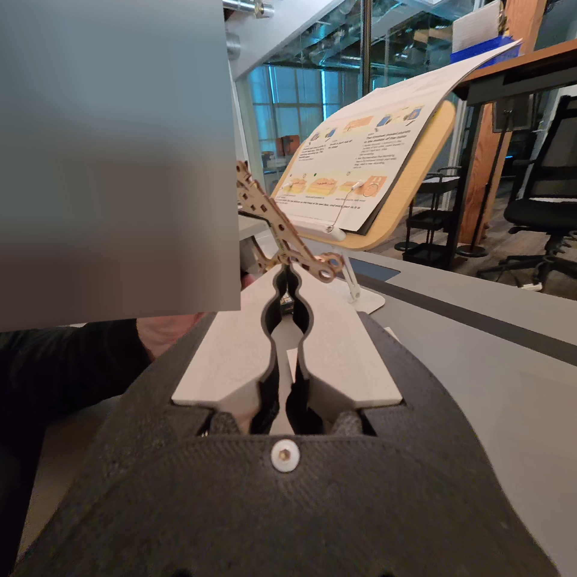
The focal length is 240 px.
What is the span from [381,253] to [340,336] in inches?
103.82

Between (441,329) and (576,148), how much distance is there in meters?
1.980

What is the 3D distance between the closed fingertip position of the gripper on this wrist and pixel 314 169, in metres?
0.397

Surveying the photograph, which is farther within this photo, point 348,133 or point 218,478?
point 348,133

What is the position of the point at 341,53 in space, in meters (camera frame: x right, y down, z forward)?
(1.066, -4.746, 4.892)

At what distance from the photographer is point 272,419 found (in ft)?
0.948

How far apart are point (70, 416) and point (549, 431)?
0.561 m

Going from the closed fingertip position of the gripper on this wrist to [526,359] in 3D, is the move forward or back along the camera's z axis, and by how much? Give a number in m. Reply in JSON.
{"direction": "forward", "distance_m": 0.168}

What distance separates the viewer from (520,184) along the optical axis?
157.1 centimetres

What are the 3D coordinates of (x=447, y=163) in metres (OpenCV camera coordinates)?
(2.290, -1.789, 3.477)

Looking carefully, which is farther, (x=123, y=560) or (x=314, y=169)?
(x=314, y=169)

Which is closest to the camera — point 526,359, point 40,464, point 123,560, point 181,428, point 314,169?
point 123,560

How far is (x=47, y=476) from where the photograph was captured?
264 millimetres

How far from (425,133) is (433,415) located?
388 millimetres

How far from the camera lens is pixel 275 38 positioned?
343.2 cm

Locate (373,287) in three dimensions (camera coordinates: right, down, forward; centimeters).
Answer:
(19.3, -0.2, 54.7)

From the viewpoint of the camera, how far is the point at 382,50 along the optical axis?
3.839 metres

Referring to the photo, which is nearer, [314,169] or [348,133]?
[348,133]

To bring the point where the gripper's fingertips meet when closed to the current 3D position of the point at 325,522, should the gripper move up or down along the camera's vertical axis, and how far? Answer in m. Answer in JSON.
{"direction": "down", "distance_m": 0.054}

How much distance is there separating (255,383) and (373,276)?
0.570 metres

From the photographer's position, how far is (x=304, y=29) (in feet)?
10.199

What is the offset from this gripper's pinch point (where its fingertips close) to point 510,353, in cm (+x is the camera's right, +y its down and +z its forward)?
(30.6, 10.4, 18.2)

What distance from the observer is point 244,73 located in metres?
4.262

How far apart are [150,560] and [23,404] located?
1.258 ft

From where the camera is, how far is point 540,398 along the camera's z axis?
27.3cm

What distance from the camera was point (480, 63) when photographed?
0.347 metres

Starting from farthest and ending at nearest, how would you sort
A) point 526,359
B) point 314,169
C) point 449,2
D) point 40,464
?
point 449,2, point 314,169, point 526,359, point 40,464
